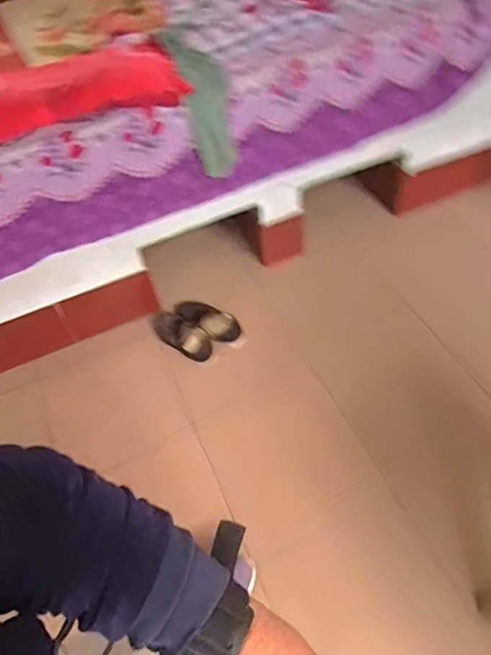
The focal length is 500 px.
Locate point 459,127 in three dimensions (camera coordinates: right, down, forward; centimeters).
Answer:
(72.9, -68.0, 170.1)

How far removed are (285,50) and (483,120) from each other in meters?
0.86

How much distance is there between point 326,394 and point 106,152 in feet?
2.76

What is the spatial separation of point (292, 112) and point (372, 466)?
3.146 feet

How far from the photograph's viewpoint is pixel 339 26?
1301mm

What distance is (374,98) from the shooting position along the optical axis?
4.735 feet

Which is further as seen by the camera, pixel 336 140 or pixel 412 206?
pixel 412 206

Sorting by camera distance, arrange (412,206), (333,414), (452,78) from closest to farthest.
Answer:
(333,414)
(452,78)
(412,206)

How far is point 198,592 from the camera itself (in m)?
0.33

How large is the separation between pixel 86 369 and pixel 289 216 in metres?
0.82

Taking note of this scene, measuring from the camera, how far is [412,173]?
5.636 feet

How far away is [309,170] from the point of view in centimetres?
154.5

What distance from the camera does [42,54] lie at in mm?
1603

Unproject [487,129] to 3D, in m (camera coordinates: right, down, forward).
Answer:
(0.872, -0.711, 1.799)

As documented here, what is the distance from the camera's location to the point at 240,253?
169.4cm

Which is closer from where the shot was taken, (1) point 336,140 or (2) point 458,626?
(2) point 458,626

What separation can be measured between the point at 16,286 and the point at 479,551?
133.4 cm

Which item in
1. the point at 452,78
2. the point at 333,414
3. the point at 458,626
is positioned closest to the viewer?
the point at 458,626

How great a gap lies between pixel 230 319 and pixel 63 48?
1.03 meters

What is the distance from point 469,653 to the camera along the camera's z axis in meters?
1.05

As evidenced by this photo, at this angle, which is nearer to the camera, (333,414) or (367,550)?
(367,550)

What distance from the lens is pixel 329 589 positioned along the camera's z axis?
3.682ft

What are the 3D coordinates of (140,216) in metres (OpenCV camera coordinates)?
(-0.297, -0.313, 1.407)
